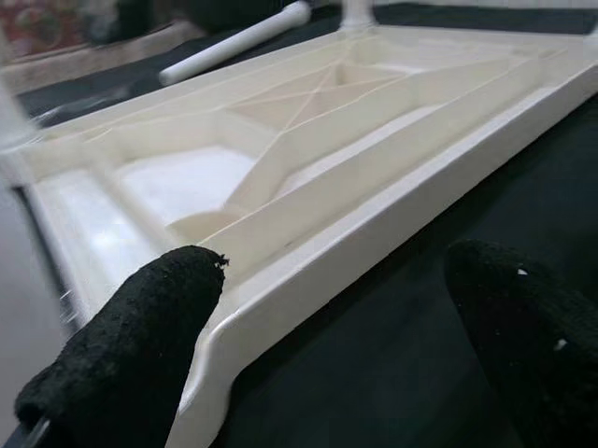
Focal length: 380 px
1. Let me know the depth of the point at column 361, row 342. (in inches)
6.5 in
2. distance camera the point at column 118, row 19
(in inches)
34.5 in
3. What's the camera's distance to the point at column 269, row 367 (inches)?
6.4 in
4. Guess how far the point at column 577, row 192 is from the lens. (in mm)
217 mm
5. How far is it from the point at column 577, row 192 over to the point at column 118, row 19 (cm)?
99.8 cm
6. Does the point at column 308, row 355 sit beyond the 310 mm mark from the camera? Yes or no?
no
